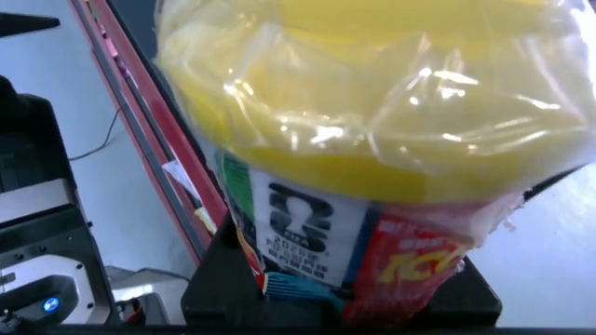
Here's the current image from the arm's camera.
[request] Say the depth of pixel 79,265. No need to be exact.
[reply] I'd estimate 415 millimetres.
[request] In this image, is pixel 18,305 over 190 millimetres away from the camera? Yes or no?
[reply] yes
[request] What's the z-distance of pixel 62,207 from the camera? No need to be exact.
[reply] 442 millimetres from the camera.
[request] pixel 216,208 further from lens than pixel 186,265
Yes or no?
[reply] no
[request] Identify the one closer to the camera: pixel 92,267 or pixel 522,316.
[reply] Looks like pixel 92,267.
